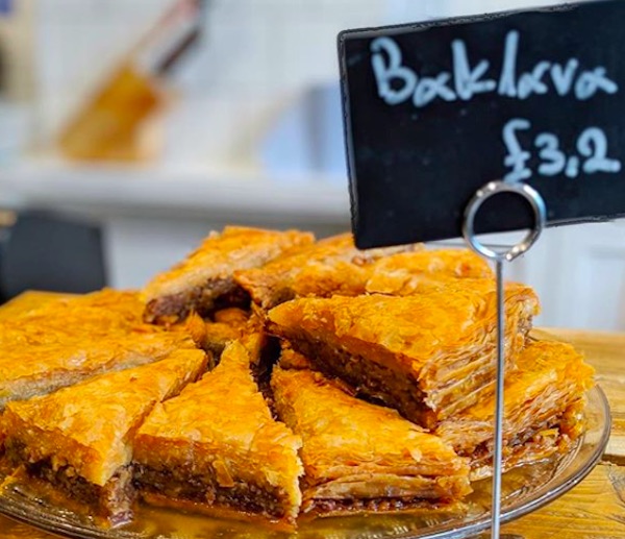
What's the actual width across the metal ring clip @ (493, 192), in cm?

It measures about 3 cm.

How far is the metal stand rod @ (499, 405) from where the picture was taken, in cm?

51 cm or so.

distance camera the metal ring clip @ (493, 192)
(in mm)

Close to 480 mm.

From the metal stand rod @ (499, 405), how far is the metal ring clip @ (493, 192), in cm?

Approximately 8 cm.

